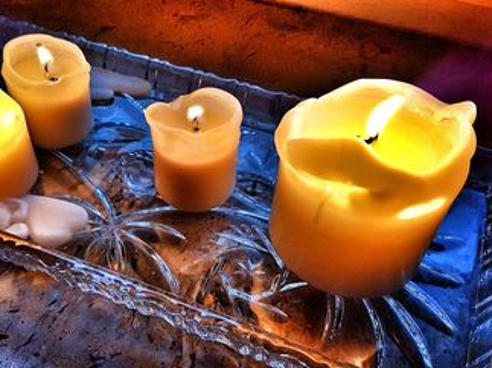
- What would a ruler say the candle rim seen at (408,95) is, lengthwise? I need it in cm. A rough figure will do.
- About 7cm.
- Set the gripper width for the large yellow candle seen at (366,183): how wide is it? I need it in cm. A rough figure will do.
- Around 7cm, I'd say.
